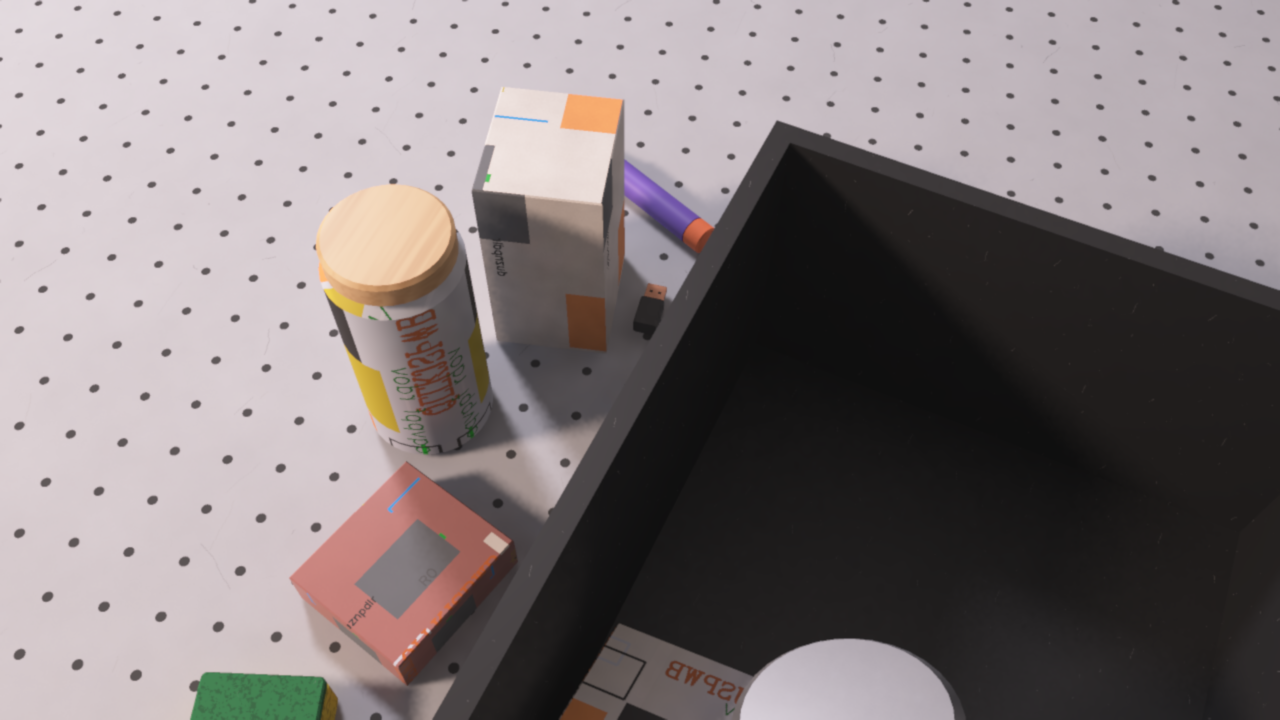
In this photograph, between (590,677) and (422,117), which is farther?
(422,117)

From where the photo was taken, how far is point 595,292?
619 mm

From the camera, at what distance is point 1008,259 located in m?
0.53

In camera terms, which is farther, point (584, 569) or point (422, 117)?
point (422, 117)

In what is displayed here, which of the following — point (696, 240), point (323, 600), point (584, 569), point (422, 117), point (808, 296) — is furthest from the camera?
point (422, 117)

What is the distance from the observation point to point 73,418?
0.64 m

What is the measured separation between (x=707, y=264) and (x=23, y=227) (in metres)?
0.48

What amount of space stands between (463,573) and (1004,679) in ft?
0.89

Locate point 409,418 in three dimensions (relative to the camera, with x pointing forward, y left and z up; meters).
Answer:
(0.592, 0.120, -0.030)

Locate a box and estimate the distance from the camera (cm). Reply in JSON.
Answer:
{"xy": [405, 571], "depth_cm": 56.3}

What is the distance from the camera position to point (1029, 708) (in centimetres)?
55.3

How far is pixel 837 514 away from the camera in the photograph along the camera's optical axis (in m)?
0.61

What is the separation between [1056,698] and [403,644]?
318 mm

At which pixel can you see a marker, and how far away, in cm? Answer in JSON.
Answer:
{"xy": [666, 209], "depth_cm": 70.8}

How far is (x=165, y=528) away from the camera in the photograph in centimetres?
60.5

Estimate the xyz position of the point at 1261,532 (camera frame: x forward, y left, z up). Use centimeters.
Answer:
(57.3, -31.3, -8.7)

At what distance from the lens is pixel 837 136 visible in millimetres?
768

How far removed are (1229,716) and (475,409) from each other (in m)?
0.39

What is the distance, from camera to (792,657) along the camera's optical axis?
0.44 meters
